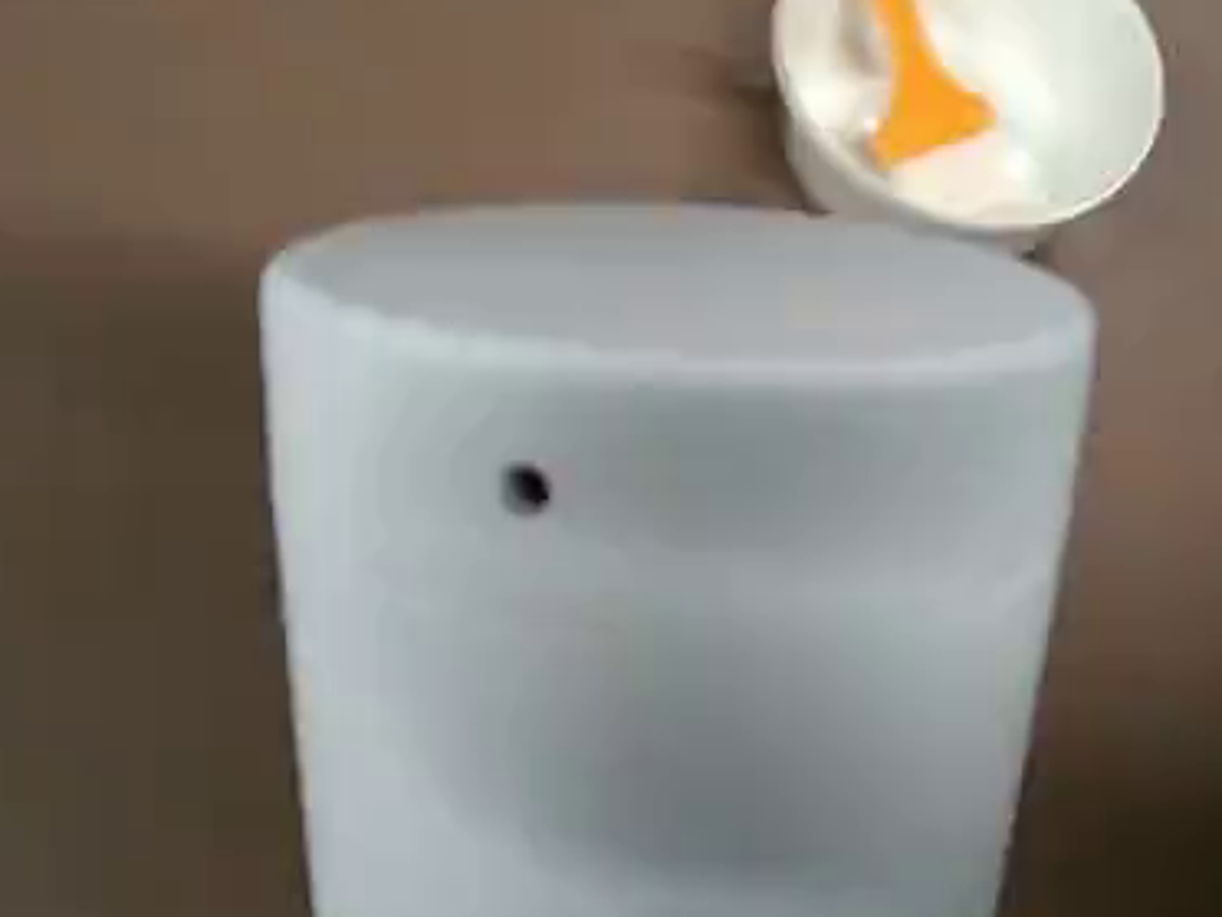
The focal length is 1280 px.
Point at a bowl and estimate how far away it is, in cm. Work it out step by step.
Position in the image: (1029, 14)
Edges: (773, 29), (1162, 109)
Size in the image = sqrt((1162 - 773)^2 + (109 - 29)^2) = 397 px
Physical size ≈ 11.6 cm
Distance from the camera = focal length * physical size / size in the image = 1280 * 11.6 / 397 = 37.4 cm
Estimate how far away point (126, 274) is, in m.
0.37
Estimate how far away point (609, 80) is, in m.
0.41
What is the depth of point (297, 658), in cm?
9.3
